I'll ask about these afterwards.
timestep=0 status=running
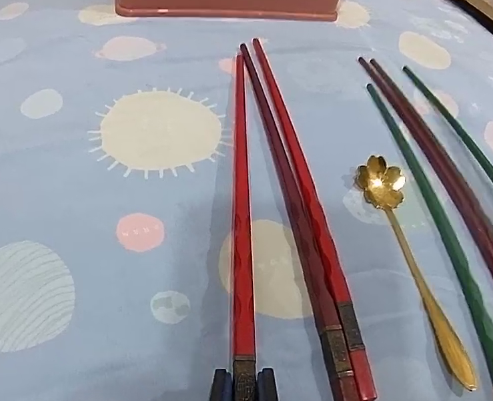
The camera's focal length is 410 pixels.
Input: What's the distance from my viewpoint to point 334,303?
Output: 15.2cm.
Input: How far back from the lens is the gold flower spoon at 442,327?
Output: 15.4cm.
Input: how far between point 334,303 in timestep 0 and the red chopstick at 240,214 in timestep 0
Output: 5.3cm.
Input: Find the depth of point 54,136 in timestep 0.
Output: 19.0cm.
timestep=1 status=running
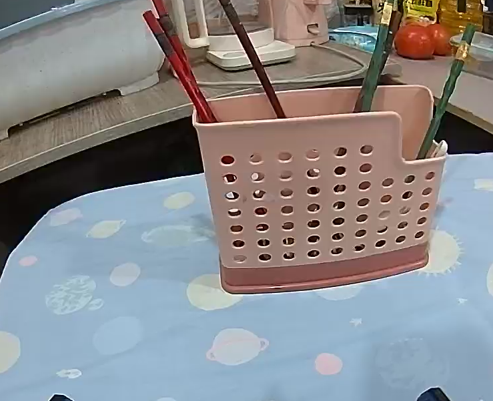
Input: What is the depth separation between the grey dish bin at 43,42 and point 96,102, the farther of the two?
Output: 12.1cm.
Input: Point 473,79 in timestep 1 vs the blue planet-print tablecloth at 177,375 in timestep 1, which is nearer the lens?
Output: The blue planet-print tablecloth at 177,375 in timestep 1.
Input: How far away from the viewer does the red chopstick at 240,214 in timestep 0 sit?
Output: 17.0cm.
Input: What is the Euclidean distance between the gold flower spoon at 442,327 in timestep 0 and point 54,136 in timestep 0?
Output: 20.2cm.
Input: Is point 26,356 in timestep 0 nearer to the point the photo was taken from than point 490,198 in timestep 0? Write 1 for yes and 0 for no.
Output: 1
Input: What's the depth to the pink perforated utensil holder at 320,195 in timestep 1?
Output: 28.8cm.
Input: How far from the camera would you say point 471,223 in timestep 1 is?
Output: 38.1cm.
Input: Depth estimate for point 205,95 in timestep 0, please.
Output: 22.7cm.
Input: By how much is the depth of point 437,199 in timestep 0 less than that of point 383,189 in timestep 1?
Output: 8.9cm.
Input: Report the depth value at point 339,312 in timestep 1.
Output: 30.3cm.
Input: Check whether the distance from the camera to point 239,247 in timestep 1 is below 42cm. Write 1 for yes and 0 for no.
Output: 1
